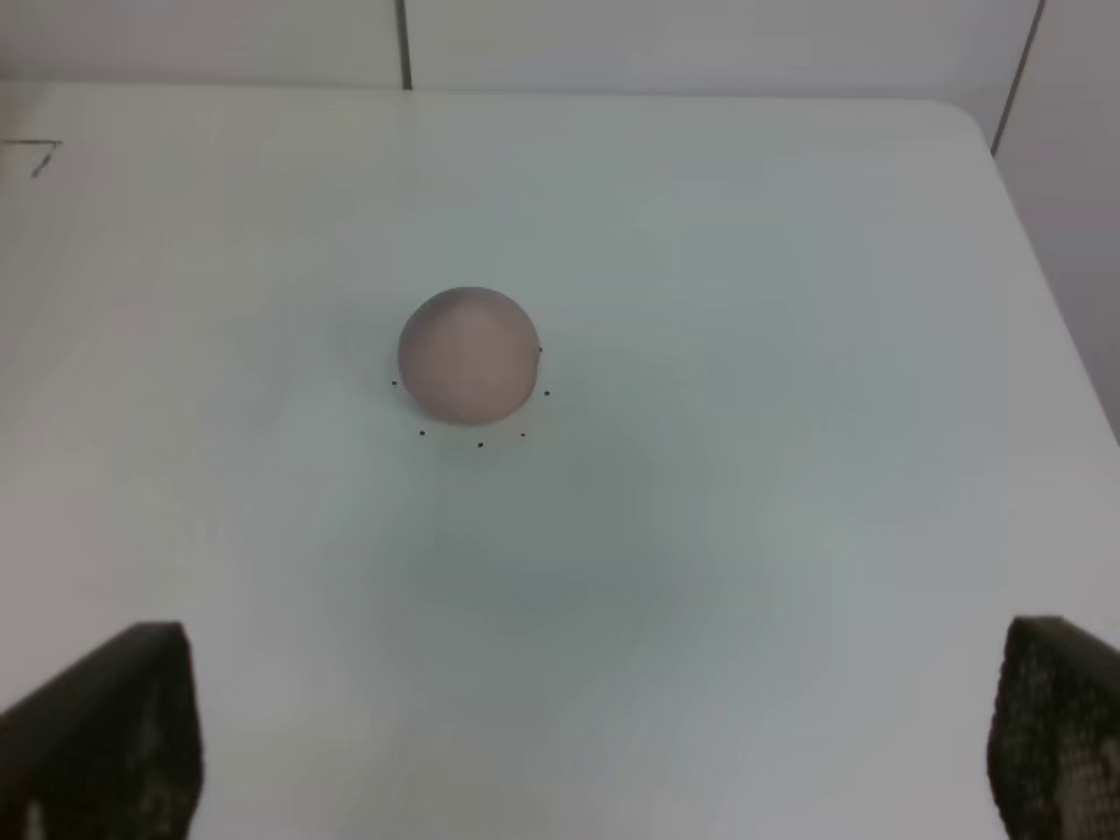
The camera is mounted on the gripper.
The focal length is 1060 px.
### Quick one: is the peach at (468, 356) under 4 cm wide?
no

### I'd like to know the distance between the peach at (468, 356) and the white tabletop at (735, 580).
15.3 cm

### How far off is the white tabletop at (735, 580) from whoever took this picture?
46.6 cm

